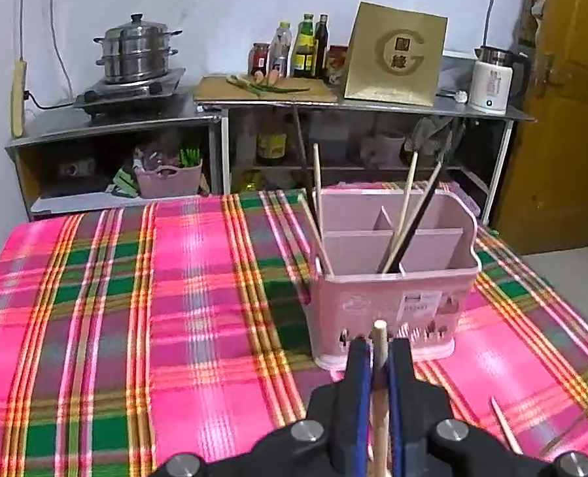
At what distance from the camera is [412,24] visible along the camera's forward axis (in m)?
1.05

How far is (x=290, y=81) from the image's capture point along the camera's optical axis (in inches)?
52.81

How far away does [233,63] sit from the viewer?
1482 millimetres

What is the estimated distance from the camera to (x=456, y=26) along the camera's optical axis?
4.840ft

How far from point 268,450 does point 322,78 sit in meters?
1.54

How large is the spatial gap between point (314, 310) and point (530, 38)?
179.8cm

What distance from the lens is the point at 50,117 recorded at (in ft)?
3.87

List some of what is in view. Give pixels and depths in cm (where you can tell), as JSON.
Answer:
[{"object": "pale wooden chopstick", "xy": [380, 452]}, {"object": "metal shelf", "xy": [278, 106], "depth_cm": 114.2}, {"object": "steamer pot", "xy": [137, 50], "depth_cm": 112.4}, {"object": "pink divided utensil holder", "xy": [402, 302], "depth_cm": 33.4}, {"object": "kettle", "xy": [494, 80], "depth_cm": 117.1}]

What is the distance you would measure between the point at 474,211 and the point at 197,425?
55.70 inches

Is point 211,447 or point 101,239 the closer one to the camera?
point 211,447

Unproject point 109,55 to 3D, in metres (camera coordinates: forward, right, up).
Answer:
(1.116, -0.627, 0.579)

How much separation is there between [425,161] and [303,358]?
4.727ft

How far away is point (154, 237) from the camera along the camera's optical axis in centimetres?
55.5

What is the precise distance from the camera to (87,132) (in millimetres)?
1068

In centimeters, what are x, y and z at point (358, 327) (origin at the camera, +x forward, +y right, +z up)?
(34.9, 5.6, -7.9)

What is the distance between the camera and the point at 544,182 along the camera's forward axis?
150.9 cm

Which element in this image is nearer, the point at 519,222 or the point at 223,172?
the point at 223,172

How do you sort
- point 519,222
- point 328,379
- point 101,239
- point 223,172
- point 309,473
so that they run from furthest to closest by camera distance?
point 519,222 > point 223,172 > point 101,239 > point 328,379 > point 309,473
